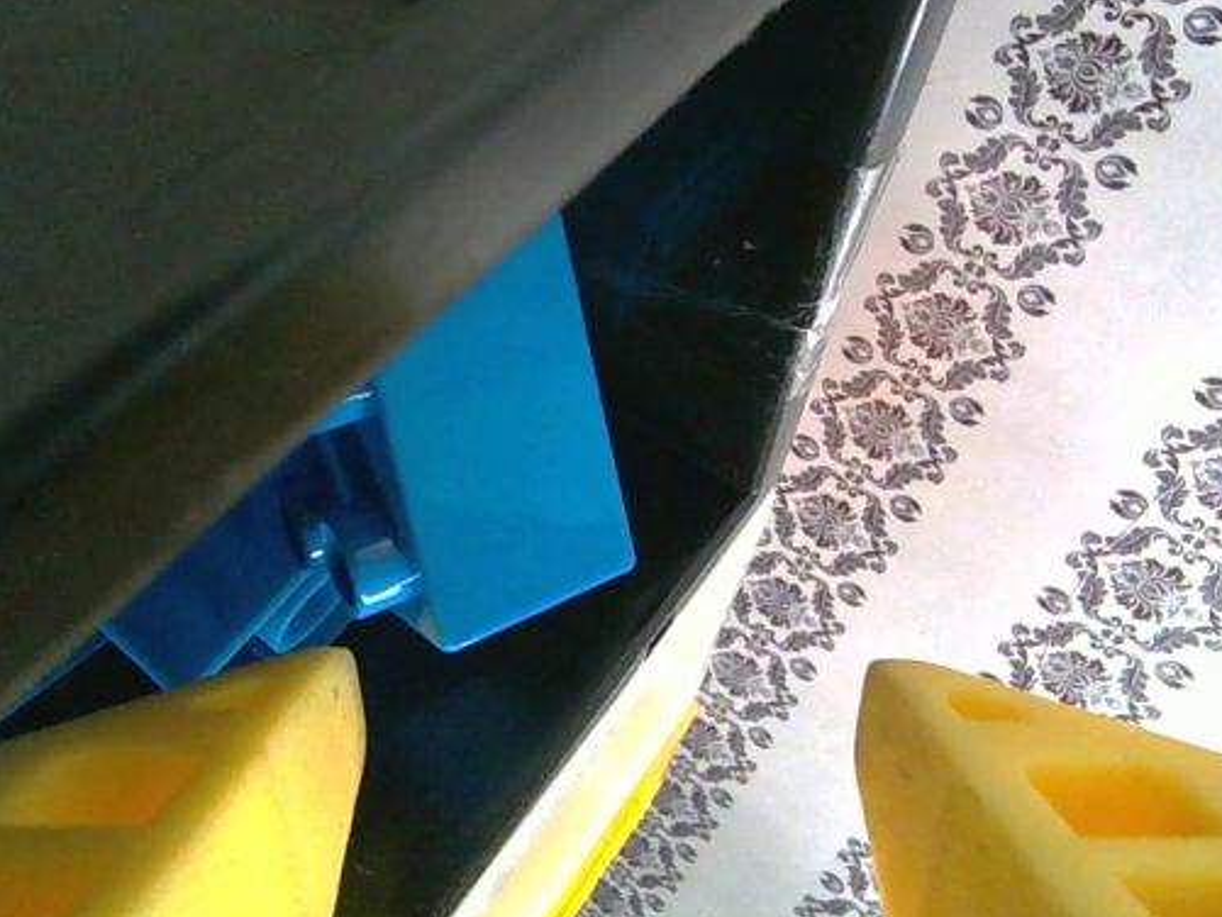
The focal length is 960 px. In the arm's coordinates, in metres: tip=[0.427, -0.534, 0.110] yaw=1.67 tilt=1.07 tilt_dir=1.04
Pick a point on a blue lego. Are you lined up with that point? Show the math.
Blue lego: at (454, 501)
Spot straight below the gripper: (411, 556)
Error right in the image ≈ 0.007 m
Error up in the image ≈ 0.002 m
Image right, in the arm's axes = (cos(yaw), sin(yaw)) = (cos(1.67), sin(1.67)) = (-0.099, 0.995)
Image up, in the arm's axes = (-sin(yaw), cos(yaw)) = (-0.995, -0.099)
Move = error right × image right + error up × image up = 0.007 × (-0.099, 0.995) + 0.002 × (-0.995, -0.099) = (-0.003, 0.007) m
Goal = tip + move = (0.427, -0.534) + (-0.003, 0.007) = (0.424, -0.527) m
Length of the move = √((-0.003)² + 0.007²) = 0.008 m
Lined up (within 0.02 m)? 0.008 < 0.02, so yes
